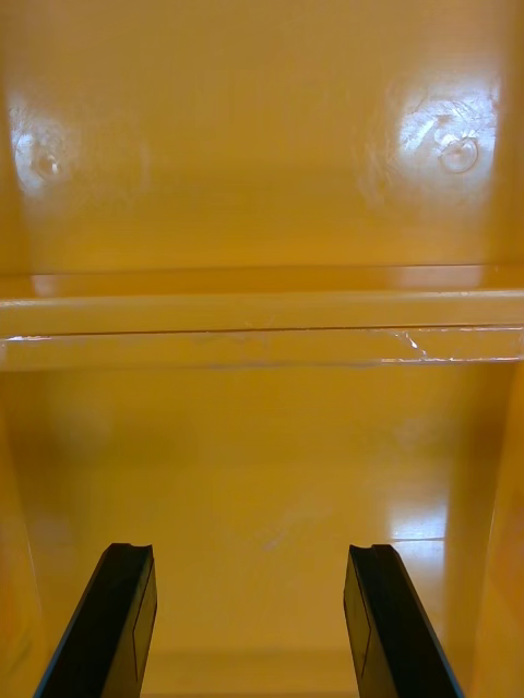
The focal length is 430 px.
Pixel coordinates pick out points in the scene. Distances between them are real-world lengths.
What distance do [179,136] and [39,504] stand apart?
0.23 m

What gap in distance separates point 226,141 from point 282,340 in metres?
0.11

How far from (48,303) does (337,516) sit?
0.21 meters

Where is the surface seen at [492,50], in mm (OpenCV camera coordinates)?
(116, -144, 206)

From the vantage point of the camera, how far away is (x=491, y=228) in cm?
22.9

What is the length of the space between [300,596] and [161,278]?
23.0cm

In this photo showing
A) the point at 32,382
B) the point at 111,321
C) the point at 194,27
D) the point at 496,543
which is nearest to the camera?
the point at 111,321

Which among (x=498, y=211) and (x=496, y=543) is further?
(x=496, y=543)

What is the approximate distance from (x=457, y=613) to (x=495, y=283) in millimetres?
241

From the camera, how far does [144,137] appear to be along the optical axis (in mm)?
216

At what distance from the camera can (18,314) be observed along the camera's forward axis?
6.86 inches

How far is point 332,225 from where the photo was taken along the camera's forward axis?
22.7cm

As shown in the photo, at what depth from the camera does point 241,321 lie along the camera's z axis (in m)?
0.17

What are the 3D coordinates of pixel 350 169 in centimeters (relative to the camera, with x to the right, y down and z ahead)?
(5.0, -9.2, 22.0)

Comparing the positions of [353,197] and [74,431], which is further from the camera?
[74,431]

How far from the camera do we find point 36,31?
204 mm

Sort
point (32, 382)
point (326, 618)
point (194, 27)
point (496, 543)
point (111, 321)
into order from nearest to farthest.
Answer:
point (111, 321)
point (194, 27)
point (32, 382)
point (496, 543)
point (326, 618)

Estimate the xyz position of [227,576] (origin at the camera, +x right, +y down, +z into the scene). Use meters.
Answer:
(-0.017, 0.152, 0.286)

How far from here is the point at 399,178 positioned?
22.2 cm

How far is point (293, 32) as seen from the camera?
8.01 inches

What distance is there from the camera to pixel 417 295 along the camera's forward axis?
17.4cm

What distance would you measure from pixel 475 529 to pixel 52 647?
0.988ft

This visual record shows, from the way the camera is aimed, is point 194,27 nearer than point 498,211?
Yes
